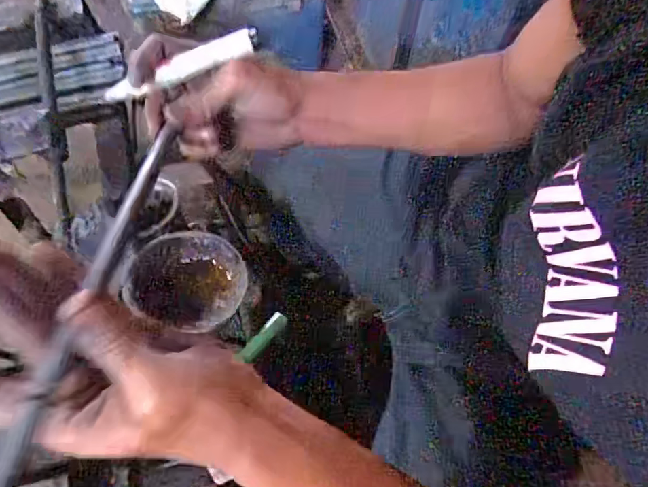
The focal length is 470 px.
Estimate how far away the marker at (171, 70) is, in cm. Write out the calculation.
Opposite edges: (105, 101), (258, 36)
Physical size parallel to the image plane ≈ 12.2 cm
Size in pixels = √((258 − 105)² + (101 − 36)²) = 166 px
Depth = focal length × physical size ÷ size in pixels = 470 × 12.2 ÷ 166 = 34.5 cm
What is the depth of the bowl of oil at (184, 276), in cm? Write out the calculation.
Opposite edges: (119, 282), (248, 281)
Physical size parallel to the image plane ≈ 14.6 cm
Size in pixels = √((248 − 119)² + (282 − 281)²) = 129 px
Depth = focal length × physical size ÷ size in pixels = 470 × 14.6 ÷ 129 = 53.2 cm
